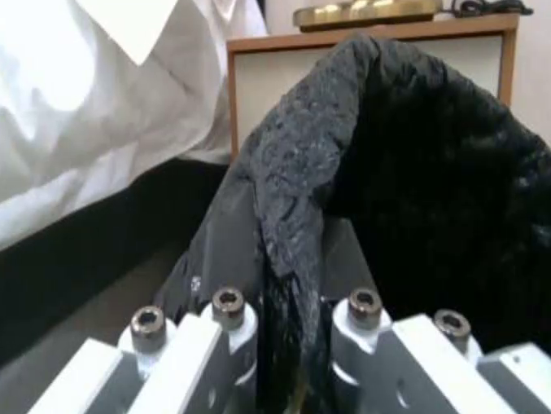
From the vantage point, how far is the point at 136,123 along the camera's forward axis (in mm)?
479

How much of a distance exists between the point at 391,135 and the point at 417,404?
11.6cm

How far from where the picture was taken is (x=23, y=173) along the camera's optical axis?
0.36 meters

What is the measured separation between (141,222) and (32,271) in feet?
0.60

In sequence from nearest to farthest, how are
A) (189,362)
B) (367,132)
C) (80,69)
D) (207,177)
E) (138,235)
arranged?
1. (189,362)
2. (367,132)
3. (80,69)
4. (138,235)
5. (207,177)

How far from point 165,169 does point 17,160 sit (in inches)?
10.99

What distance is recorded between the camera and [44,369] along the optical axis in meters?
0.48

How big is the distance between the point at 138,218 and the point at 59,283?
0.463ft

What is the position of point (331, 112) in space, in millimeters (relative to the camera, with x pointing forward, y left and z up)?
(134, -18, 23)

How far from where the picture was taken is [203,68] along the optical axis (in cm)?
51.0

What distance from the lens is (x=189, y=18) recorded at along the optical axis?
17.62 inches

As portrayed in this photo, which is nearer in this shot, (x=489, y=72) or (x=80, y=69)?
(x=80, y=69)

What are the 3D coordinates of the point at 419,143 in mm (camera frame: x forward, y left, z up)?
(182, -64, 21)

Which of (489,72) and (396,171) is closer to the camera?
(396,171)

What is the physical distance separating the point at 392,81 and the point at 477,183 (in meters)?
0.07

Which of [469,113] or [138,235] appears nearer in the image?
[469,113]

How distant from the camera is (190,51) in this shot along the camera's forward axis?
0.48 meters

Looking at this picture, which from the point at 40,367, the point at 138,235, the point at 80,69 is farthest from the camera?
the point at 138,235

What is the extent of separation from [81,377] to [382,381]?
6.0cm

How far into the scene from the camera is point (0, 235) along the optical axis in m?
0.35

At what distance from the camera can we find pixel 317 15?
597 mm

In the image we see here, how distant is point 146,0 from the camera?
1.247ft

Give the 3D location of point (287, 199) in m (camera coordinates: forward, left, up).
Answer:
(0.114, -0.003, 0.002)
